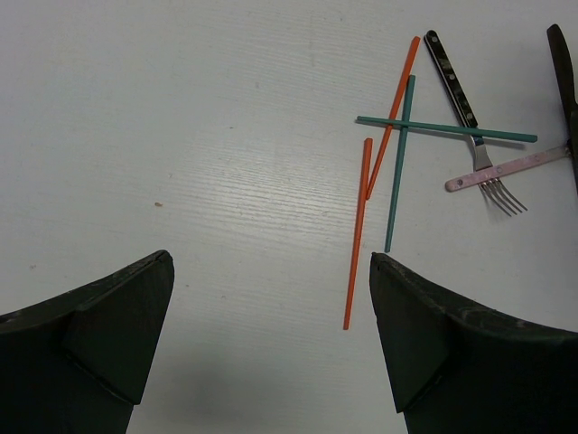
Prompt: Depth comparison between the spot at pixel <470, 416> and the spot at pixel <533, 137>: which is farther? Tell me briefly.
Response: The more distant is the spot at pixel <533, 137>.

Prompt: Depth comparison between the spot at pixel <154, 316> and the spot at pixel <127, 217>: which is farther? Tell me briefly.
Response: The more distant is the spot at pixel <127, 217>.

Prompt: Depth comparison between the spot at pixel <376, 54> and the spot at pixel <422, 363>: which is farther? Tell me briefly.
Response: The more distant is the spot at pixel <376, 54>.

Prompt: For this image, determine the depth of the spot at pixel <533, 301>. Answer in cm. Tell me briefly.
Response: Depth: 35.5 cm.

